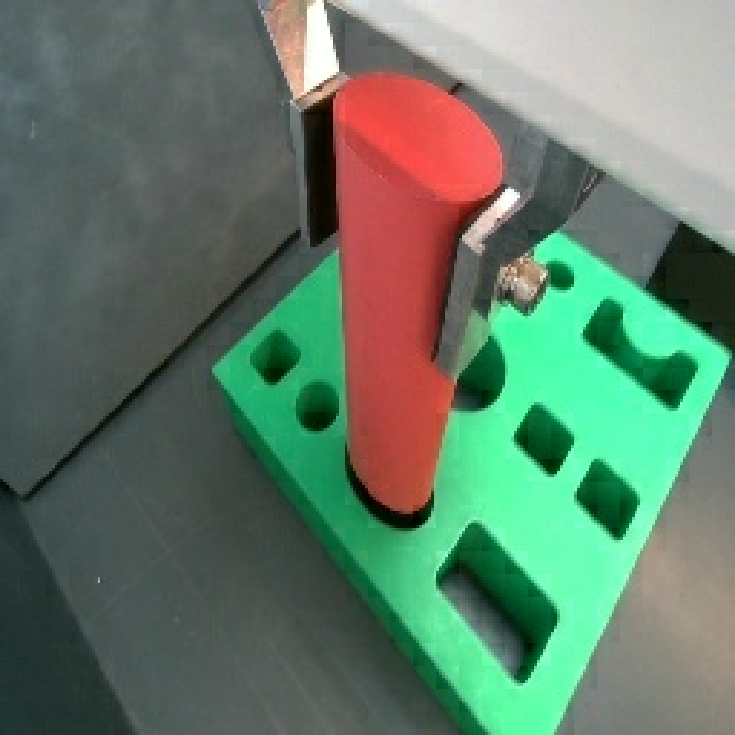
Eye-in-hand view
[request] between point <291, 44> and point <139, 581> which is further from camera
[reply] point <139, 581>
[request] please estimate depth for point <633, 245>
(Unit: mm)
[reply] approximately 391 millimetres
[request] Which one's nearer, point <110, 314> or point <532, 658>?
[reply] point <532, 658>
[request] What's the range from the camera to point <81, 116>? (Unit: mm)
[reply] approximately 304 millimetres
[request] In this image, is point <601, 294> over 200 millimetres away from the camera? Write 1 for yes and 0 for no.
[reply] 1
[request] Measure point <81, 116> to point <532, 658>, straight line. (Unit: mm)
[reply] approximately 376 millimetres
